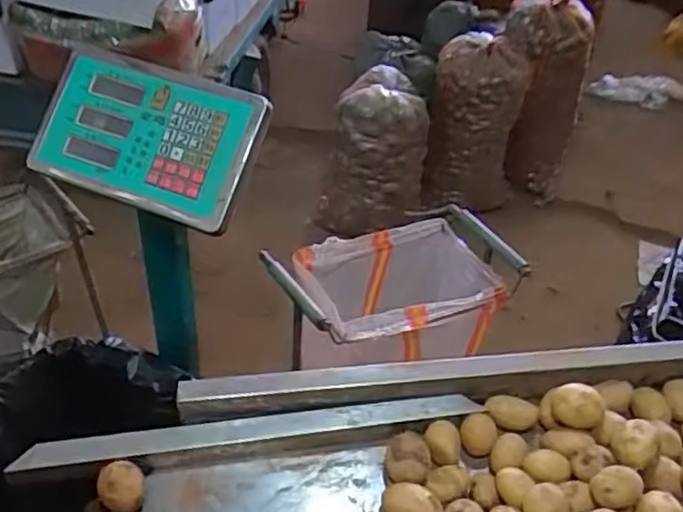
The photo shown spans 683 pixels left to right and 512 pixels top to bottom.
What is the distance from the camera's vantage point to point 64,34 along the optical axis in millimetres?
1620

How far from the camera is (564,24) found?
1.804 m

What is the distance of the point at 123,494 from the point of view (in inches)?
21.65

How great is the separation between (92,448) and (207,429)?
0.101 meters

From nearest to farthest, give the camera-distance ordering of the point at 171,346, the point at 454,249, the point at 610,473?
the point at 610,473, the point at 171,346, the point at 454,249

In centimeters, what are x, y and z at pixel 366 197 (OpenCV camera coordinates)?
(7.4, -17.1, 187.9)

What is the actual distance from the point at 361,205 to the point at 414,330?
1.027m

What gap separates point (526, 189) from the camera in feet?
6.882

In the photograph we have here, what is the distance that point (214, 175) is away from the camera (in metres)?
0.642

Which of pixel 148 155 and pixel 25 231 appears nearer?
pixel 148 155

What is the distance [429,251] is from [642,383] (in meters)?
0.426

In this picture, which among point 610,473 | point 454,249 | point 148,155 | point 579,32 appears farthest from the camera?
point 579,32

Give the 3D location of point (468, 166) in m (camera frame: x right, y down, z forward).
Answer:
(0.382, -0.269, 1.946)

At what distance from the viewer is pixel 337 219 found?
194.4 centimetres

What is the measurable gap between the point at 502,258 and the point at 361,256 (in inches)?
8.62

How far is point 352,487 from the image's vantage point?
23.52 inches

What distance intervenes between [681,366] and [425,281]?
0.432m

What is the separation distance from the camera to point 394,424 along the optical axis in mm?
621

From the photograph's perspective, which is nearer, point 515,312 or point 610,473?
point 610,473

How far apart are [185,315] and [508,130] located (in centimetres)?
128.2

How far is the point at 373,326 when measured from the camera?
89.5cm

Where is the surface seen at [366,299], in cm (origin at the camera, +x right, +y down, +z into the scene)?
(4.1, 7.1, 104.9)

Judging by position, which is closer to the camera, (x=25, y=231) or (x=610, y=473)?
(x=610, y=473)
